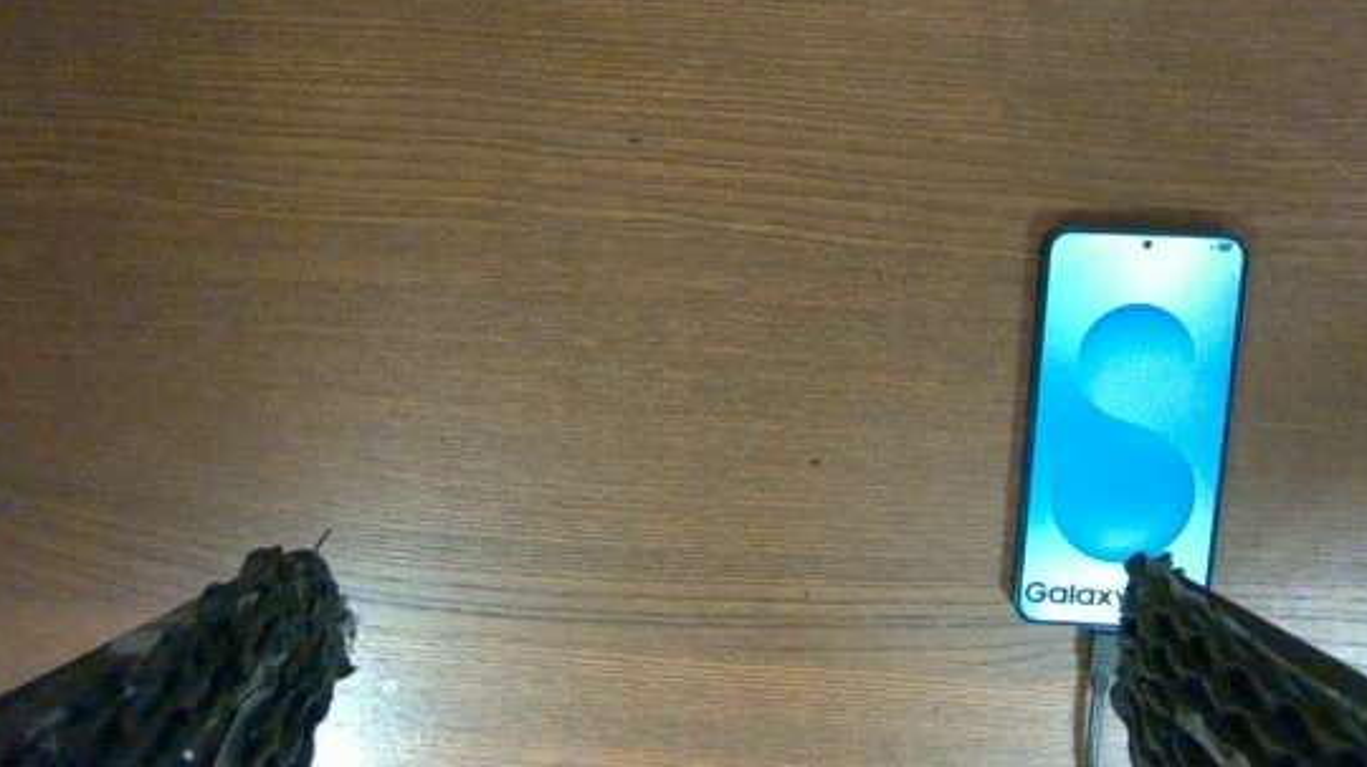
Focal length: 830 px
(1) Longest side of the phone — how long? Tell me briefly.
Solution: Looks like 15.8 centimetres.
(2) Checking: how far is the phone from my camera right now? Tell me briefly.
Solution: The phone sits about 31.4 centimetres away.
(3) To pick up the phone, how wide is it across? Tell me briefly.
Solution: About 7.6 centimetres across.
